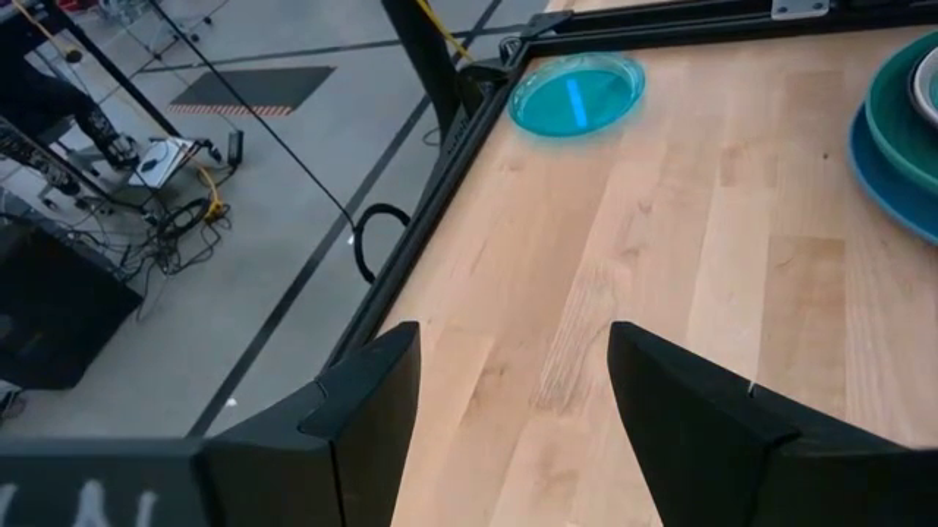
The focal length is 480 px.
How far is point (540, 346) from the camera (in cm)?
37.8
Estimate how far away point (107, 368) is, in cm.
192.9
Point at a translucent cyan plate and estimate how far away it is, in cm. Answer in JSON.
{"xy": [584, 88], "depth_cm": 56.3}
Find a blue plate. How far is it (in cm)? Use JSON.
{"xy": [906, 202], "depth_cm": 33.1}
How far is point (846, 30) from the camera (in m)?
0.49
